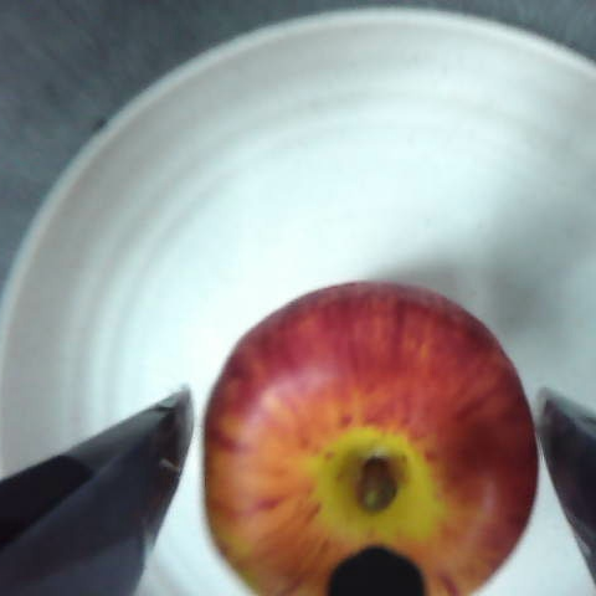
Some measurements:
Prompt: Does the ray from the fingers go within 4 centimetres of the cream yellow plate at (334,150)? Write 1 for yes and 0 for no.
Response: 0

Prompt: how far to the red-and-yellow apple from the fingertips
Response: 3.7 centimetres.

Prompt: how far ahead along the gripper direction is the cream yellow plate
Response: 4.0 centimetres.

